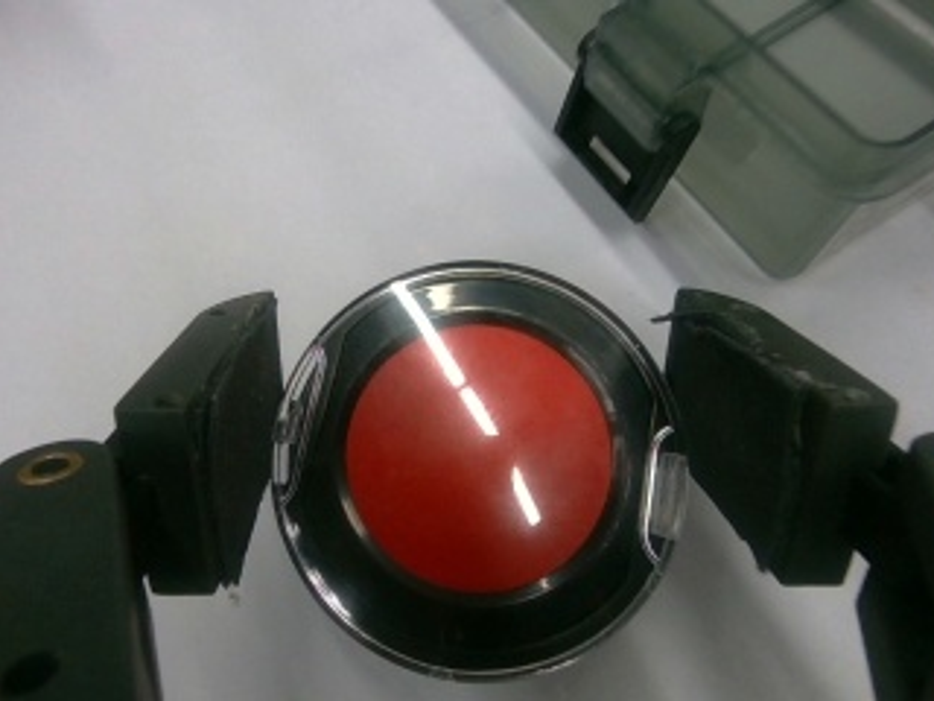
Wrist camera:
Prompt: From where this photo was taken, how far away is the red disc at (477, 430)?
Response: ~84 millimeters

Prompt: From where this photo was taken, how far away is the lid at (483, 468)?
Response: ~83 millimeters

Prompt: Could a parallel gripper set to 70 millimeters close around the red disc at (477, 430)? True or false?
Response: true

